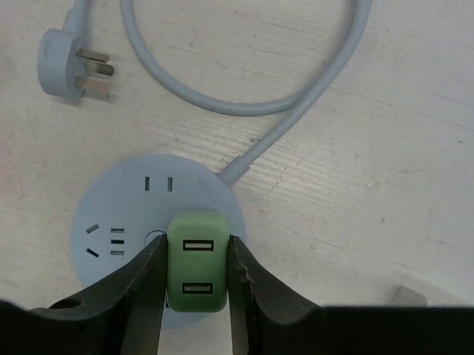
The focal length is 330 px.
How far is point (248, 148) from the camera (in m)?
0.21
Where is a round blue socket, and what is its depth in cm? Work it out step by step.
Location: (130, 205)
Edges: (71, 233), (227, 187)
Apparent span = √((227 - 71)² + (233 - 187)²) = 163 px
Actual span ≈ 9.0 cm
Distance from the camera = focal length · actual span / apparent span = 330 · 9.0 / 163 = 18.2 cm
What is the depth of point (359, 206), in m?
0.21
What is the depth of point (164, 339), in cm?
22.0
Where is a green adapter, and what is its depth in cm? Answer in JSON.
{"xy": [197, 233], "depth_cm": 13.7}
